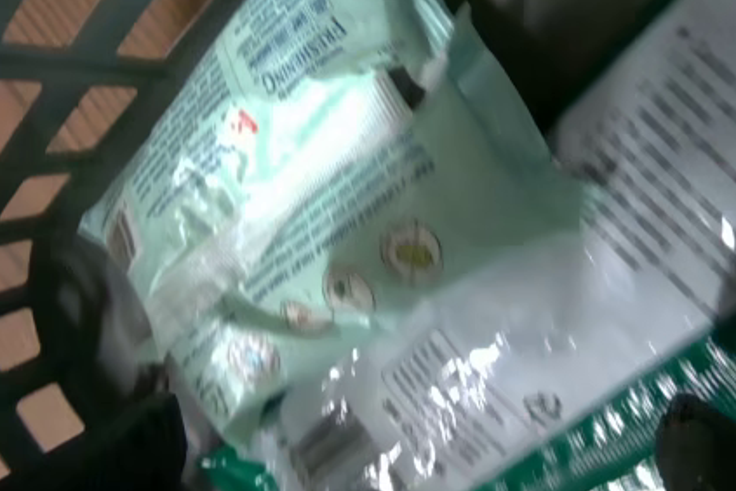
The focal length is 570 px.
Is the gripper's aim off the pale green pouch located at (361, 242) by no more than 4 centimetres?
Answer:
yes
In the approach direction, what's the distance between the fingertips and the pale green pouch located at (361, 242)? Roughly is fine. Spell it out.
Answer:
three centimetres
